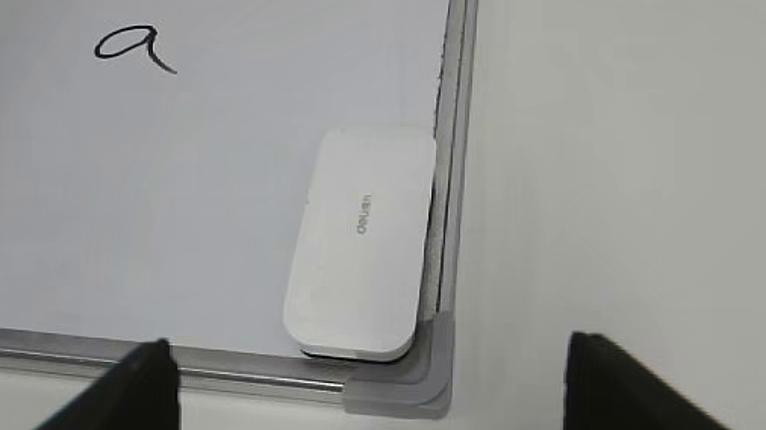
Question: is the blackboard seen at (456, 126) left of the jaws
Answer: No.

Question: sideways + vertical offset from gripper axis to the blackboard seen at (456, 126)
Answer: 5.9 cm right, 5.0 cm down.

